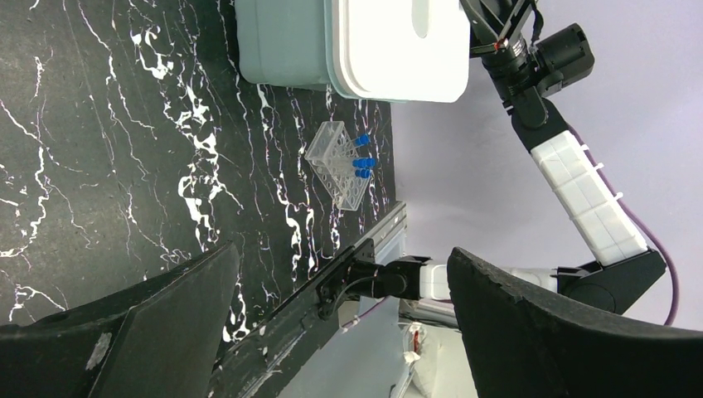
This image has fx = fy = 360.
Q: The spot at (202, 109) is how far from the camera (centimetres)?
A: 37 cm.
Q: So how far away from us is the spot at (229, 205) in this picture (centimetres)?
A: 41 cm.
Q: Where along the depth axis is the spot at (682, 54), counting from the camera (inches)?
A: 22 in.
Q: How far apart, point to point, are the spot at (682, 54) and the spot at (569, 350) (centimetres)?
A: 74 cm.
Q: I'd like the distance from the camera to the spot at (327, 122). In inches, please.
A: 22 in.
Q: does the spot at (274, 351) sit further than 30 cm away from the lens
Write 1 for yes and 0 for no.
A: 1
